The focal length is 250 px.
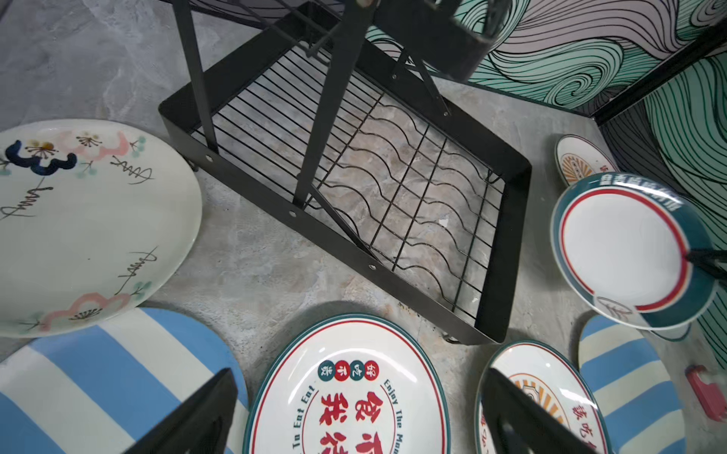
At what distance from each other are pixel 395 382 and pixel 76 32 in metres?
0.548

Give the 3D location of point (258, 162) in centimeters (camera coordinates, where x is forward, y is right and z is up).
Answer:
(32.3, -12.7, 8.3)

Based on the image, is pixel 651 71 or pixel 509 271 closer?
pixel 509 271

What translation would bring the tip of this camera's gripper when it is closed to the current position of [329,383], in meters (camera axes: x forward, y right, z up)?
(0.166, -0.028, -0.092)

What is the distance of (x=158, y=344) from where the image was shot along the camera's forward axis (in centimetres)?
22.9

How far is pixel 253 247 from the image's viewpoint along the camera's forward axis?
0.288 m

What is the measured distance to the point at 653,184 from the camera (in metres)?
0.355

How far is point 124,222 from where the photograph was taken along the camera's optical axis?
252 mm

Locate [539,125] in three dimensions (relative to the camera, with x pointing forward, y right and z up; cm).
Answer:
(57.8, 41.2, 22.7)

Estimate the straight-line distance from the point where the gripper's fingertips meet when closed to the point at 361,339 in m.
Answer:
0.192

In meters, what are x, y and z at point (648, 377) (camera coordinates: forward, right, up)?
(0.409, 0.469, -0.217)

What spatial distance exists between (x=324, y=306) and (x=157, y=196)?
0.208 metres

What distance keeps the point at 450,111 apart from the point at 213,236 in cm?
36.6

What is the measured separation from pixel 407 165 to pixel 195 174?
10.90 inches

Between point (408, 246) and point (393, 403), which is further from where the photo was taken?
point (408, 246)

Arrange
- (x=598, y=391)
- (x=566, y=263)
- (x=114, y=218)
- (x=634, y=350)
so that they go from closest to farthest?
(x=114, y=218), (x=566, y=263), (x=598, y=391), (x=634, y=350)

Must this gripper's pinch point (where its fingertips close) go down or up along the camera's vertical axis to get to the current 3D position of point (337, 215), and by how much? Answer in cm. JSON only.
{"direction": "up", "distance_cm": 6.5}

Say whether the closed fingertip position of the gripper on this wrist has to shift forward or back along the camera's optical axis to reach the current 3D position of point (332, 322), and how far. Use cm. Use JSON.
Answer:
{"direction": "forward", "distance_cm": 17.2}

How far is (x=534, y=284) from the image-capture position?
404mm

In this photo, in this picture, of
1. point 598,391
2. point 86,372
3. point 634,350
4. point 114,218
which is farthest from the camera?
point 634,350

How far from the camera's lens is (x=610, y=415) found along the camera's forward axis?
0.360m

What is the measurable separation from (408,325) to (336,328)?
98mm

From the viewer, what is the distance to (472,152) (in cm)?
42.1

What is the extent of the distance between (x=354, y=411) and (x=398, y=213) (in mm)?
223

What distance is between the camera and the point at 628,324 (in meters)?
0.316

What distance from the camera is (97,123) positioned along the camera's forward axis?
26.3 cm

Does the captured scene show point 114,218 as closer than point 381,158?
Yes
